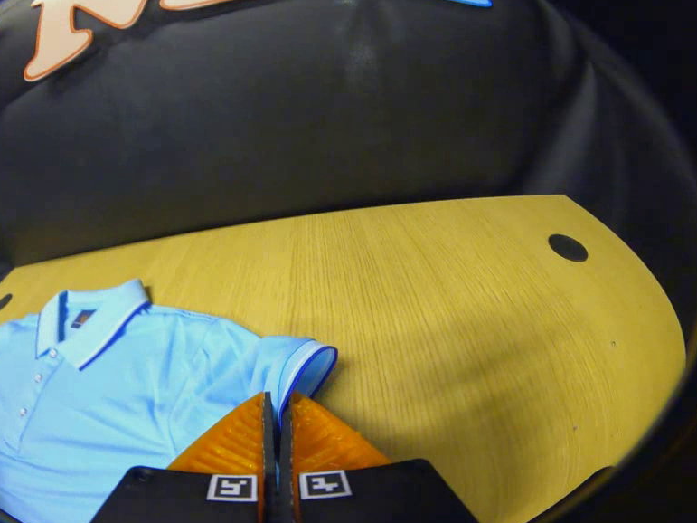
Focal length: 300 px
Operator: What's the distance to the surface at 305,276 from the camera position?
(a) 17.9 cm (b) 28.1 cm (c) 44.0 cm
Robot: (b) 28.1 cm
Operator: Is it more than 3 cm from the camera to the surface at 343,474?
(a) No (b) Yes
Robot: (b) Yes
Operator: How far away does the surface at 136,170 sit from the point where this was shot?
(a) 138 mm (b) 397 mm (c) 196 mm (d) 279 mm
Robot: (d) 279 mm
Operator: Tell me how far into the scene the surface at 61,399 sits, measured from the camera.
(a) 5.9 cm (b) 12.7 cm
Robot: (b) 12.7 cm
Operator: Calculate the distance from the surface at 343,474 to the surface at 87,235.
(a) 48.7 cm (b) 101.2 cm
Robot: (a) 48.7 cm
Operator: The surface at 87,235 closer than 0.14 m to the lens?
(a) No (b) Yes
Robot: (a) No
